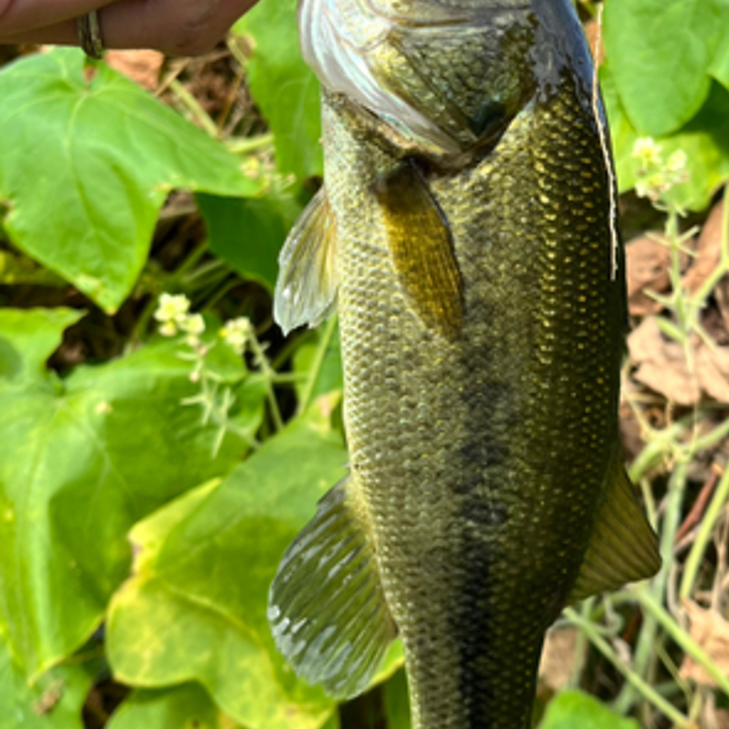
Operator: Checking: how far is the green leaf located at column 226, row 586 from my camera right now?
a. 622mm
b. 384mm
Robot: b
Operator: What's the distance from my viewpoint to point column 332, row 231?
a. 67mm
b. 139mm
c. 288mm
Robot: c
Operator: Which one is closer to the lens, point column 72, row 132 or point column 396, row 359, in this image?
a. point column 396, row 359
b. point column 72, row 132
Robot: a
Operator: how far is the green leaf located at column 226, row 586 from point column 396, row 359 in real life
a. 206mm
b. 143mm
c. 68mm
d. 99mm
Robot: b
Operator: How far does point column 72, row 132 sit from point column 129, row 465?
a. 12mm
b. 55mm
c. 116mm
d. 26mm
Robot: c
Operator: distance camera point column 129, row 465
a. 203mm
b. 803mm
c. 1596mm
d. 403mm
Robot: d
